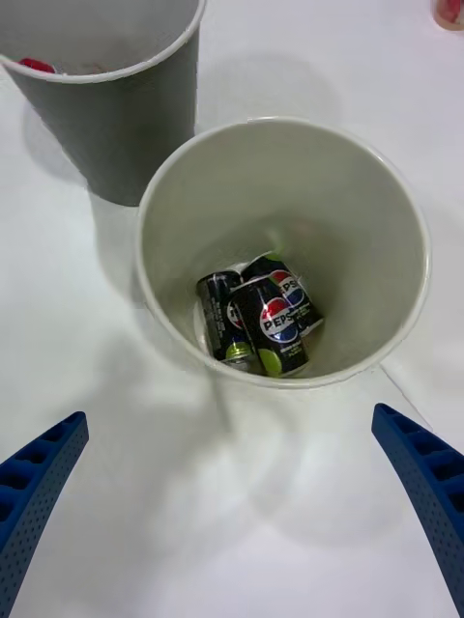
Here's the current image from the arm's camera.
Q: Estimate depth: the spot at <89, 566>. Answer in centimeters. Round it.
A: 40
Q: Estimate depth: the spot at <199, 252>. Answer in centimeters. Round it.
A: 43
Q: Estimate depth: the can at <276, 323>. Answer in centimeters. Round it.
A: 38
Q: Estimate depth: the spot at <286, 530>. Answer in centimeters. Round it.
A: 42
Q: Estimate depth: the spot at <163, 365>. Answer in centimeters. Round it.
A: 46
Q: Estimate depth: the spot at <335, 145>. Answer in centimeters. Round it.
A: 29
